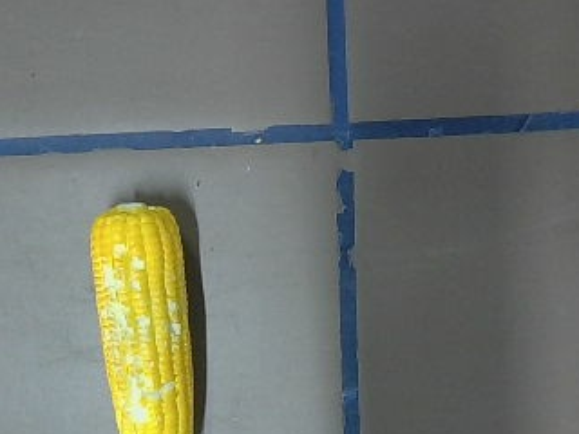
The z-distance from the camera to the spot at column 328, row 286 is 49.3 centimetres.
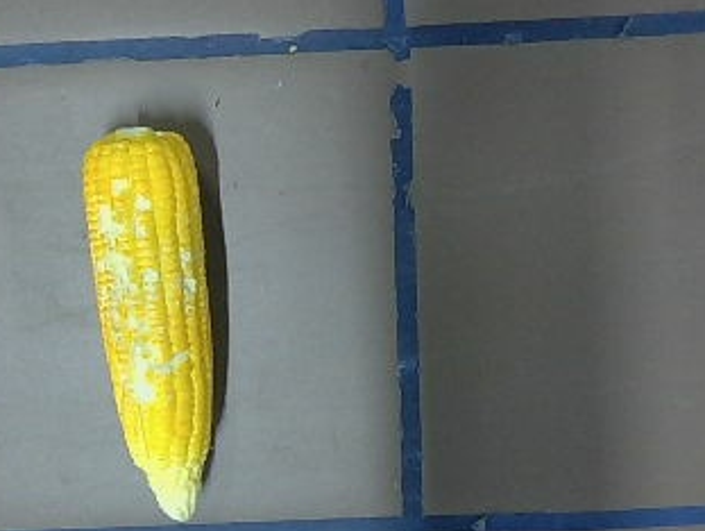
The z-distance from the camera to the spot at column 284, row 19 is 47.1 centimetres.
